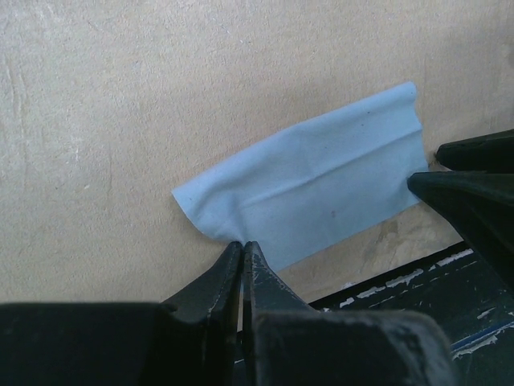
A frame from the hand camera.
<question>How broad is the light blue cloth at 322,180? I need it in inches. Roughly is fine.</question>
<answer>approximately 3 inches</answer>
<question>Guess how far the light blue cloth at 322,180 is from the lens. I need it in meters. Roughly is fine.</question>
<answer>approximately 0.16 meters</answer>
